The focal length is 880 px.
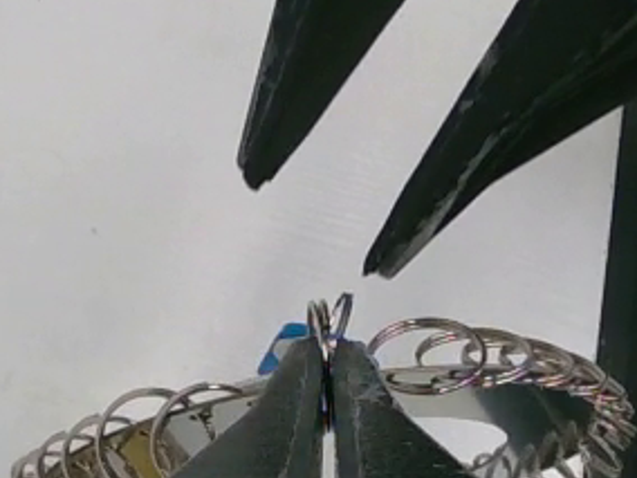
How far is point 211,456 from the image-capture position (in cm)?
9.5

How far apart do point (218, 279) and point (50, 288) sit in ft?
0.26

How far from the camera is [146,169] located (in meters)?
0.46

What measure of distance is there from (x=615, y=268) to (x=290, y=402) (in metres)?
0.40

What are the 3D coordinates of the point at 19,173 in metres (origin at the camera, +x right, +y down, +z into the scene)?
(-0.150, -0.032, 0.446)

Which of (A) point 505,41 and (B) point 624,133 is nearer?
(A) point 505,41

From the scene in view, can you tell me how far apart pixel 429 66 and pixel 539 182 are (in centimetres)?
9.5

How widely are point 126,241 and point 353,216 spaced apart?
116 millimetres

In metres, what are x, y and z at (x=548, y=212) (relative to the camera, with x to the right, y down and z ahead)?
(0.126, -0.015, 0.480)

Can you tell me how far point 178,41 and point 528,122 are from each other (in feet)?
1.25

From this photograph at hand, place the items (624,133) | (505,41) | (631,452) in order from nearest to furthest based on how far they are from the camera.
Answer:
(505,41), (631,452), (624,133)

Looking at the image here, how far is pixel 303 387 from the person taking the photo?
0.12 m

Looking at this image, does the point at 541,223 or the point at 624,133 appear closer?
the point at 541,223

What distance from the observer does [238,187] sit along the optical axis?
1.509 ft

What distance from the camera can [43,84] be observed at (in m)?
0.47

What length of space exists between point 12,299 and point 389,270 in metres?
0.29

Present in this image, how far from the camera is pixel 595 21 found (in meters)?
0.13

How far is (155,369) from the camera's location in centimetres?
40.7

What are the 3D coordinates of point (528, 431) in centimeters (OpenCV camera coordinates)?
(4.6, 4.3, 19.2)

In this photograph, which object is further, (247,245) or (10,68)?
(10,68)

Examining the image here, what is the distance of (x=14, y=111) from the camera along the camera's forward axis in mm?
463

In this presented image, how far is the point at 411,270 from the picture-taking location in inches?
17.75

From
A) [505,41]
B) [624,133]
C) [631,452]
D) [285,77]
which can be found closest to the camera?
[505,41]
